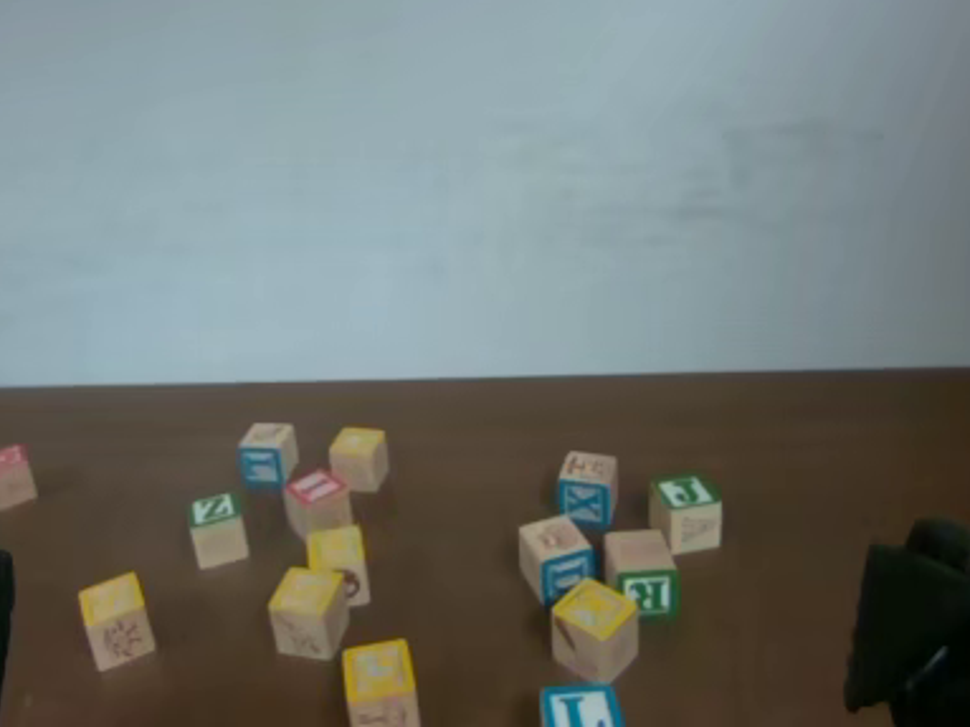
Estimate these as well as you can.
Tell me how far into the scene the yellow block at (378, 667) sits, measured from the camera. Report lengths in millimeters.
around 374 mm

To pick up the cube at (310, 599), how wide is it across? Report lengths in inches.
around 1.7 in

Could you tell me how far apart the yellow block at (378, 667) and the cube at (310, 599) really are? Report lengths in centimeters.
around 6.1 cm

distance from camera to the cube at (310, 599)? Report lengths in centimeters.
around 42.2 cm

